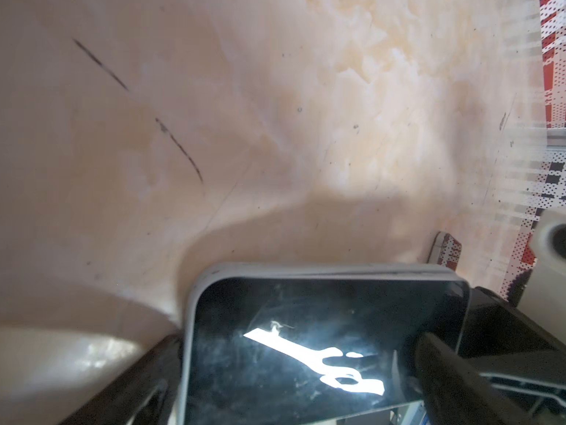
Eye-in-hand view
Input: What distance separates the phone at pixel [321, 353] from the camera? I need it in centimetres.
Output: 11.5
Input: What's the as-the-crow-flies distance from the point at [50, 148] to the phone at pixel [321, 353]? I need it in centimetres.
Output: 12.0
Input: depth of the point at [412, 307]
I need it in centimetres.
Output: 12.7
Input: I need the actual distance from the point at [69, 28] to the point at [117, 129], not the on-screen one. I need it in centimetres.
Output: 2.4
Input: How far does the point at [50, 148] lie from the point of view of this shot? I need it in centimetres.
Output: 6.8
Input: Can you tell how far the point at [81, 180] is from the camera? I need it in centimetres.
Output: 7.3
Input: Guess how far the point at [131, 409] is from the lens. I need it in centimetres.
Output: 7.2
